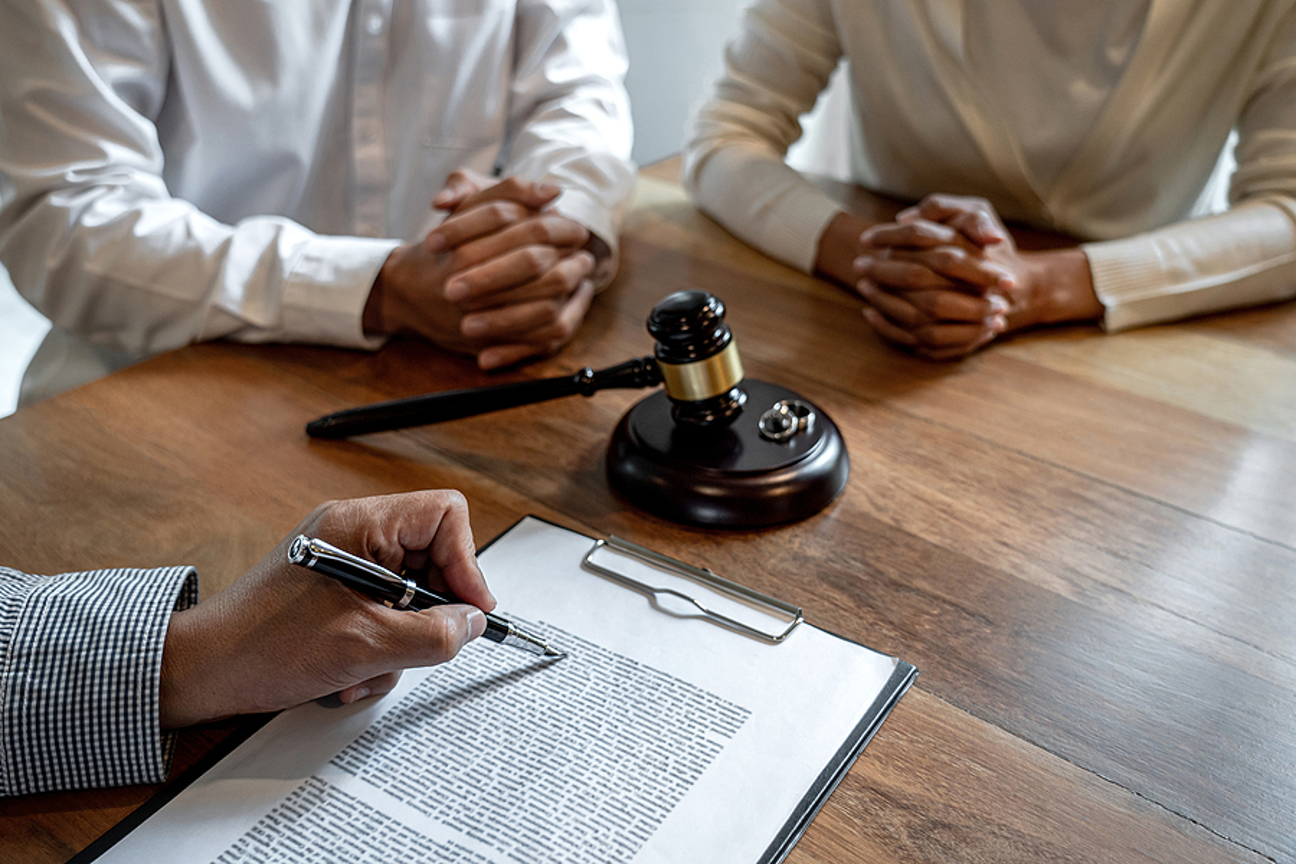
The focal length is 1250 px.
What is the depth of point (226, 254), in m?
0.744
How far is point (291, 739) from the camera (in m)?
0.475
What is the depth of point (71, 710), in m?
0.466
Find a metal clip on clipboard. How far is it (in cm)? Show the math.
Location: (699, 579)
Edge pixels: (589, 550), (799, 622)
Size in pixels = √((799 - 589)² + (622 - 550)²) = 222 px
Real size ≈ 9.5 cm
Distance = focal length · real size / size in pixels = 1250 · 9.5 / 222 = 53.5 cm
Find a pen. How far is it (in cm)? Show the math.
Location: (401, 589)
Edge pixels: (291, 546), (565, 655)
Size in pixels = √((565 - 291)² + (655 - 546)²) = 295 px
Real size ≈ 10.9 cm
Distance = focal length · real size / size in pixels = 1250 · 10.9 / 295 = 46.2 cm
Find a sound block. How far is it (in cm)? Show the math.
Location: (729, 462)
Edge pixels: (608, 462), (847, 460)
Size in pixels = √((847 - 608)² + (462 - 460)²) = 239 px
Real size ≈ 11.1 cm
Distance = focal length · real size / size in pixels = 1250 · 11.1 / 239 = 58.1 cm
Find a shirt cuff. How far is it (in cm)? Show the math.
Location: (333, 291)
Edge pixels: (308, 342), (359, 238)
Size in pixels = √((359 - 308)² + (342 - 238)²) = 116 px
Real size ≈ 6.7 cm
Distance = focal length · real size / size in pixels = 1250 · 6.7 / 116 = 72.2 cm
